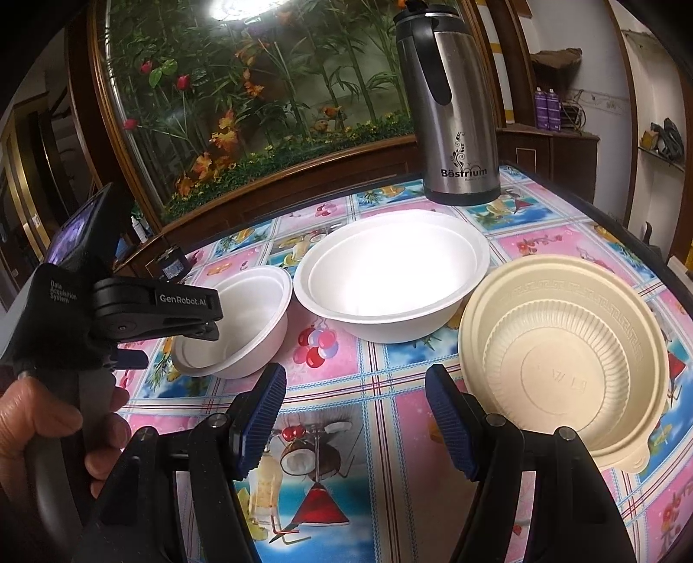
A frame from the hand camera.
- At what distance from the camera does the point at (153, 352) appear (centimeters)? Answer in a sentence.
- The point at (153, 352) sits 27.5 cm from the camera.
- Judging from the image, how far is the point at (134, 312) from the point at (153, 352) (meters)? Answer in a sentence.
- The Euclidean distance from the point at (134, 312) to the point at (153, 352) measures 0.256 m.
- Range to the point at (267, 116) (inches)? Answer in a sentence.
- The estimated depth of the point at (267, 116) from the camera is 35.7 in.
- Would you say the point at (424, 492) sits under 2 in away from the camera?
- no
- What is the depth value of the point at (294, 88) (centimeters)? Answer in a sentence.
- The point at (294, 88) sits 84.6 cm from the camera.
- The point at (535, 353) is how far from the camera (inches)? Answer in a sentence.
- The distance between the lens and the point at (535, 353) is 6.0 in.
